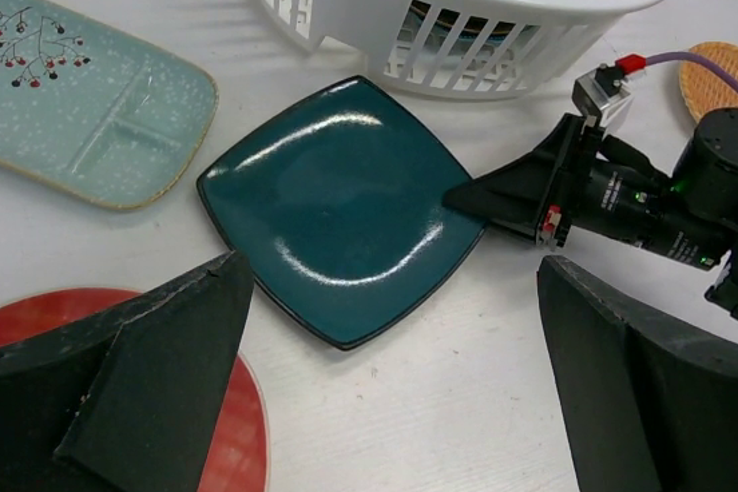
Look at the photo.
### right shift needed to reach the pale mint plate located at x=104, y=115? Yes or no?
No

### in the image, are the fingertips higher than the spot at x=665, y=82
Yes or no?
No

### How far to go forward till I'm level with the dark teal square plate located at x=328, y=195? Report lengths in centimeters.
18.3

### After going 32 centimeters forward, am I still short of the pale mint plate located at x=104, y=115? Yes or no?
No

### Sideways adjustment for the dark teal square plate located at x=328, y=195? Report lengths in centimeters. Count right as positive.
-6.0

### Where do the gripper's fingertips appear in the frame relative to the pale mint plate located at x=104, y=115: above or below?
Below

